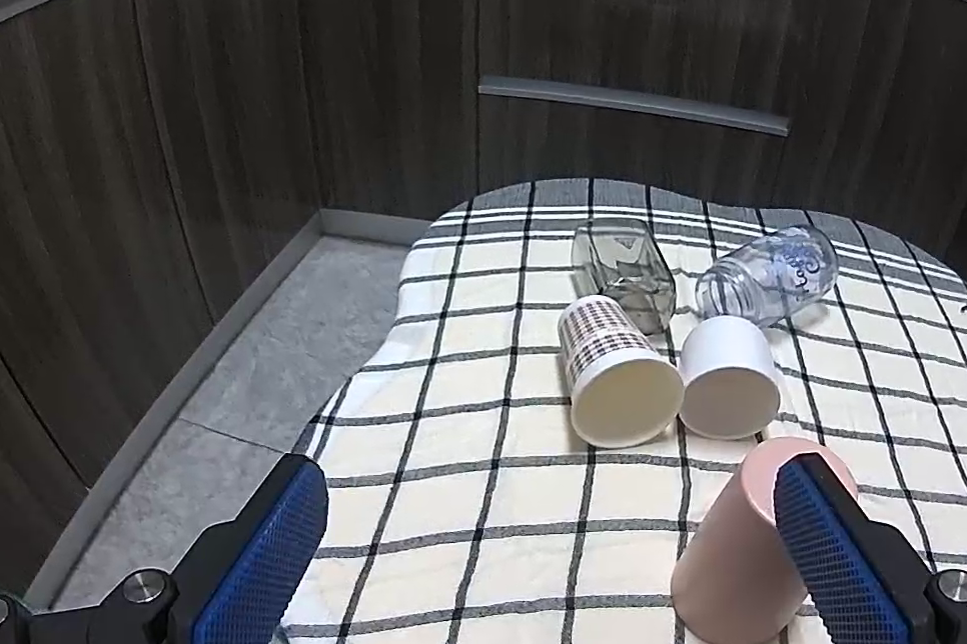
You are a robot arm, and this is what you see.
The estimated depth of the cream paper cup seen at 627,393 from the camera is 37.3cm.
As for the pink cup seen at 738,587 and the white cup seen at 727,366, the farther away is the white cup.
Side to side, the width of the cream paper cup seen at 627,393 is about 6.4cm.
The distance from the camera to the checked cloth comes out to 29.3cm.
